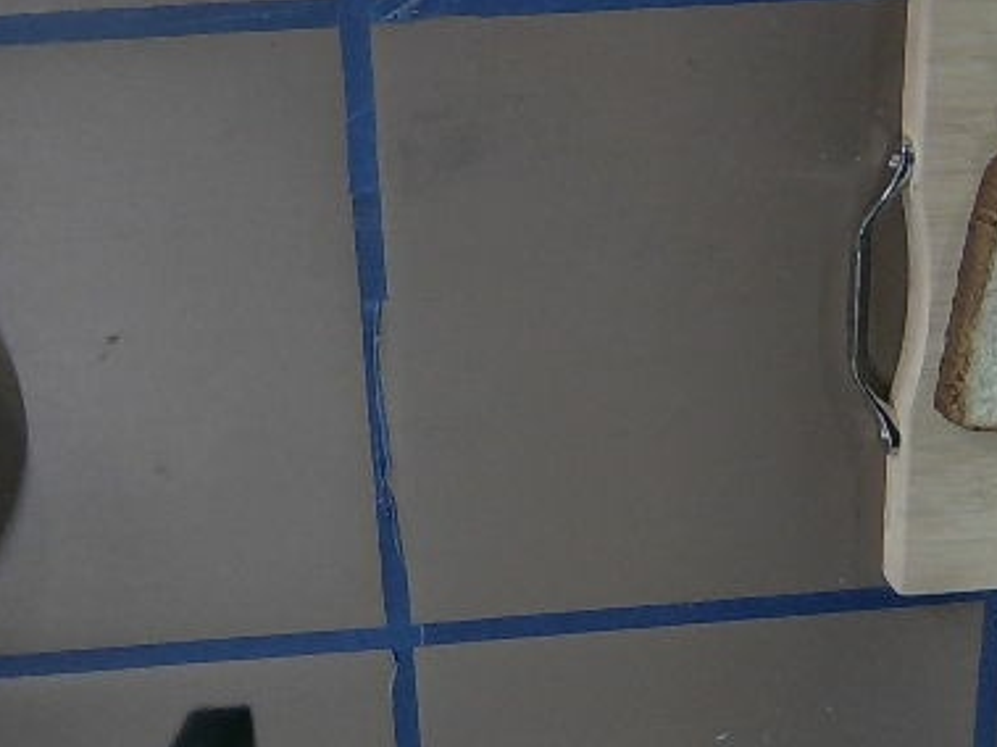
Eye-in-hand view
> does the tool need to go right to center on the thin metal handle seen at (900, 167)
yes
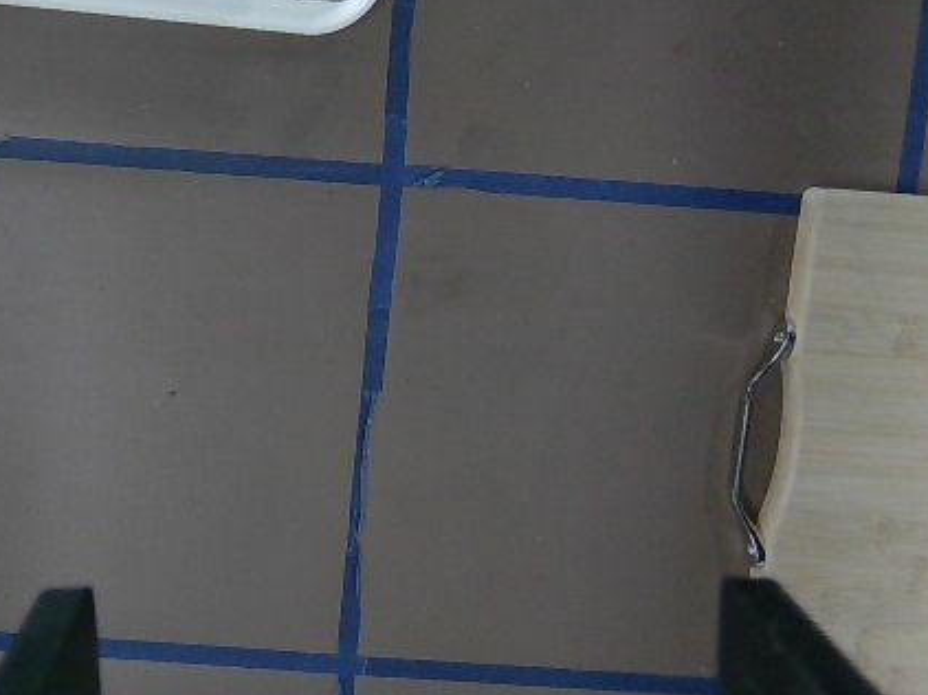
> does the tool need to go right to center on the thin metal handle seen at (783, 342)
yes
